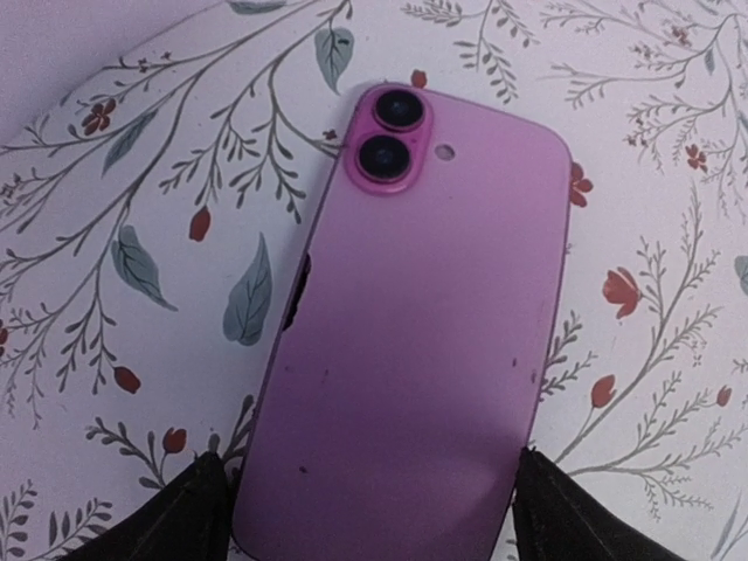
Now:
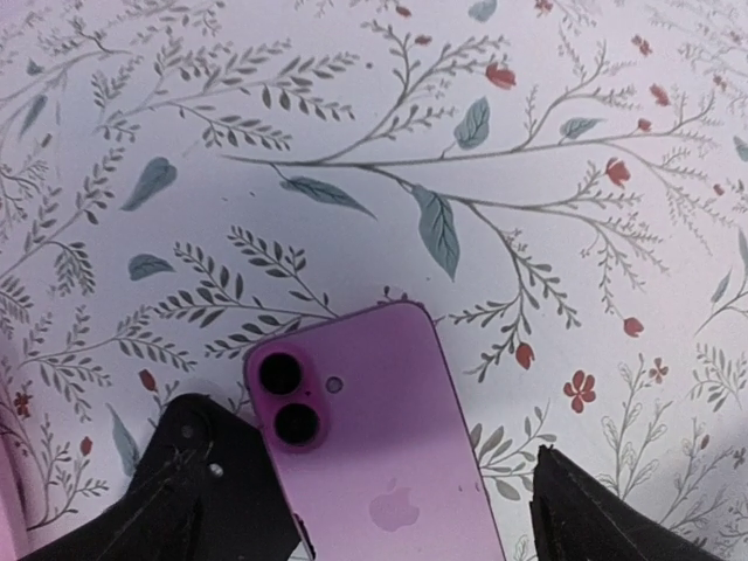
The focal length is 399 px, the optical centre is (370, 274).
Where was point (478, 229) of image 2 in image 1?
out of view
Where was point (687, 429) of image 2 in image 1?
out of view
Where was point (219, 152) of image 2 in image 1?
out of view
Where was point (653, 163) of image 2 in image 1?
[622, 454]
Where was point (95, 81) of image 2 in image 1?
out of view
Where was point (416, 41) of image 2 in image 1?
[166, 448]
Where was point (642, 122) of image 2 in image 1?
[598, 388]
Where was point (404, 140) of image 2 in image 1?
out of view
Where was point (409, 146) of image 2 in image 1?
out of view
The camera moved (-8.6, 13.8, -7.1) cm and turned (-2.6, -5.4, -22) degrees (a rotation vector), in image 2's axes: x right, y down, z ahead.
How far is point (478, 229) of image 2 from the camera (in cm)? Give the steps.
In image 1: out of view, so can't triangulate
Estimated depth ≈ 15.8 cm
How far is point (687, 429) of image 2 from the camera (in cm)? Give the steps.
In image 1: out of view, so can't triangulate
Estimated depth ≈ 14.3 cm
